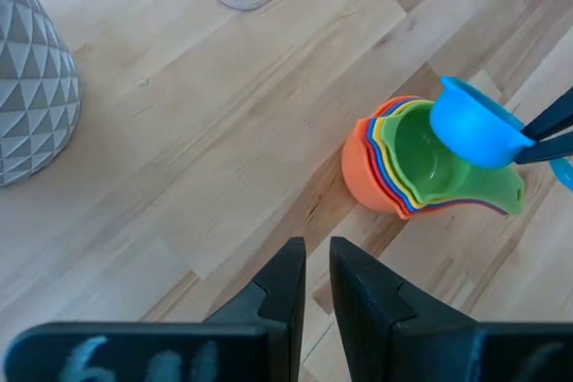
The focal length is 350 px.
Tell me how far into the scene the plant pot @ 14,94 sits, measured from the camera. (in cm) Answer: 14.9 centimetres
Move the jaws to point at the plant pot @ 14,94: how far each way? (in cm) Answer: Left: 13.1 centimetres / up: 4.5 centimetres
